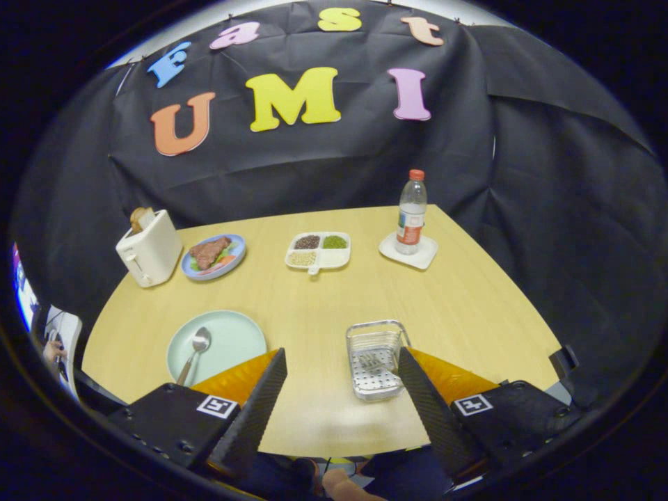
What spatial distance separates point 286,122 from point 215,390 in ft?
3.077

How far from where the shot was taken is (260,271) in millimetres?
535

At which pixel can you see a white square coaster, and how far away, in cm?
[425,255], 52.2 cm

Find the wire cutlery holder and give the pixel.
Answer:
(374, 360)

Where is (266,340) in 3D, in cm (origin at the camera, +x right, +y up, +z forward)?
(-12.3, -18.2, 35.6)

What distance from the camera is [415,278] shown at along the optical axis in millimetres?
465

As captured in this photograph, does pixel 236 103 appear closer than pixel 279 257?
No

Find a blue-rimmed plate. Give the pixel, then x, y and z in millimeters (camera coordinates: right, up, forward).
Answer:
(214,255), at (-341, -15, 575)

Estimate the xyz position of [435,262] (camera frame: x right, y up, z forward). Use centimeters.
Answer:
(24.8, -3.3, 50.7)

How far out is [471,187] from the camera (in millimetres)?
836

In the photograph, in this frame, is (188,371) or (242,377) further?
(188,371)

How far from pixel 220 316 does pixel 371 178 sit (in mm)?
804

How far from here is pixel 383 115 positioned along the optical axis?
0.722m

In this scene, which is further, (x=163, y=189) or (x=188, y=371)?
(x=163, y=189)

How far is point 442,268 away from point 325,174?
63.3cm

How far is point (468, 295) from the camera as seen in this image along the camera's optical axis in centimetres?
39.4

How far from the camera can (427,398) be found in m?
0.077

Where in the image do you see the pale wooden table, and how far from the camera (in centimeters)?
[452,305], 38.0 centimeters

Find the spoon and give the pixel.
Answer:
(198, 346)

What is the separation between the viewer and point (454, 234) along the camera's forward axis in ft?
2.039

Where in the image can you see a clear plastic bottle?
(412, 215)

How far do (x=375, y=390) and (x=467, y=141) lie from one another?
3.350 feet

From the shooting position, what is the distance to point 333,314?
15.79 inches
